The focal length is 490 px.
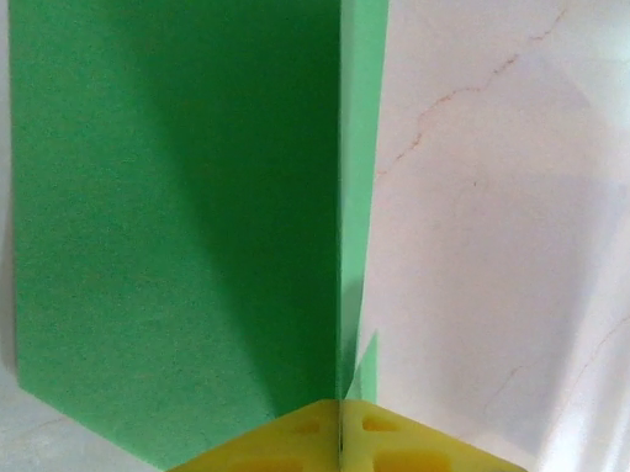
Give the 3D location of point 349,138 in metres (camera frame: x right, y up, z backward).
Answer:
(0.010, 0.029, -0.146)

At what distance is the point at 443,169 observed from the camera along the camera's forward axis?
180 millimetres

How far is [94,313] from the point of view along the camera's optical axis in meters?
0.110

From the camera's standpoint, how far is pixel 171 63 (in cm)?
10.9

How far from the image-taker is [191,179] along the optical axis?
0.118 m

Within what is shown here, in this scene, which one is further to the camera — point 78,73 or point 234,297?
point 234,297

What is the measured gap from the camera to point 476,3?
0.562ft

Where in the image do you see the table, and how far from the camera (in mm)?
(530, 260), 246 mm

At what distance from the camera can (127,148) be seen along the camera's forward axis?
0.351ft

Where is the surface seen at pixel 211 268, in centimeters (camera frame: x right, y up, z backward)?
(-2.7, -0.8, -12.7)

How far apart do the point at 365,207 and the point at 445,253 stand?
0.054 m

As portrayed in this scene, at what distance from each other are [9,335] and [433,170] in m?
0.138

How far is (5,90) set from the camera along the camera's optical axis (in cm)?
9.1

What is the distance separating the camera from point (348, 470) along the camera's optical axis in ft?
0.212

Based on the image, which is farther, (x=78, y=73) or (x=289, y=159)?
(x=289, y=159)

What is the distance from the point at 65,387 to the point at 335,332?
8.1 cm

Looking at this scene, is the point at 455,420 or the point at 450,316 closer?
the point at 450,316

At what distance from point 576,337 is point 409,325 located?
0.631 ft
